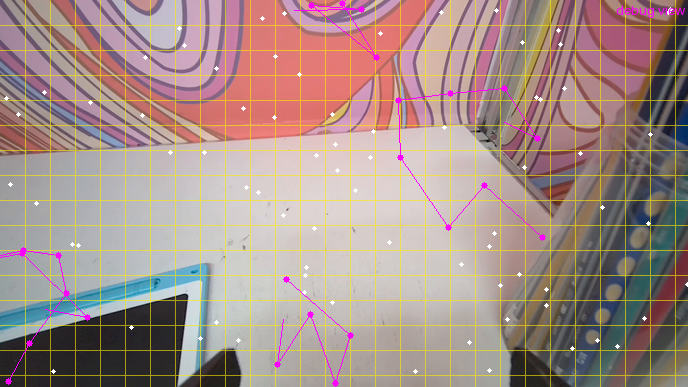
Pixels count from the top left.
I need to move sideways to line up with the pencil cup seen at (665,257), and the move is 10.8 cm to the right.
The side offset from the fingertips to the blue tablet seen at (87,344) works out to 18.9 cm to the left.
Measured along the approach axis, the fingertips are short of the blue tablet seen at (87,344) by 5.9 cm.
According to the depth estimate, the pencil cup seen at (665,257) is 10.9 cm from the camera.
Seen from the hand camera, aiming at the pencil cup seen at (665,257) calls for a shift up.
